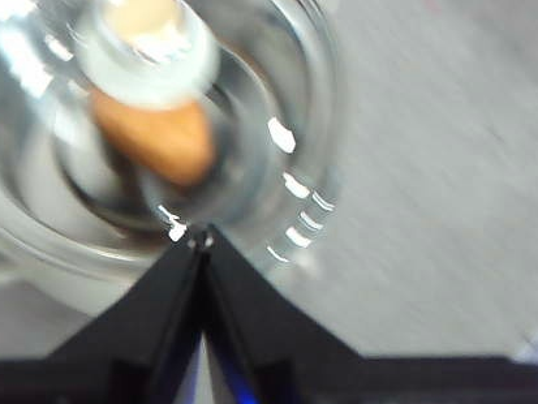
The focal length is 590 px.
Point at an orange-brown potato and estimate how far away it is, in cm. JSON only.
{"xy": [159, 137], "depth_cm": 36.7}
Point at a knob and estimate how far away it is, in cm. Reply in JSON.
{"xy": [145, 42], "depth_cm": 29.3}
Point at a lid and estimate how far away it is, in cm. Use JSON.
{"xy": [24, 47], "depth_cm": 39.2}
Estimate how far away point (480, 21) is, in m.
0.554
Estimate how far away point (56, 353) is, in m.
0.081
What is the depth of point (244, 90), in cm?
46.0
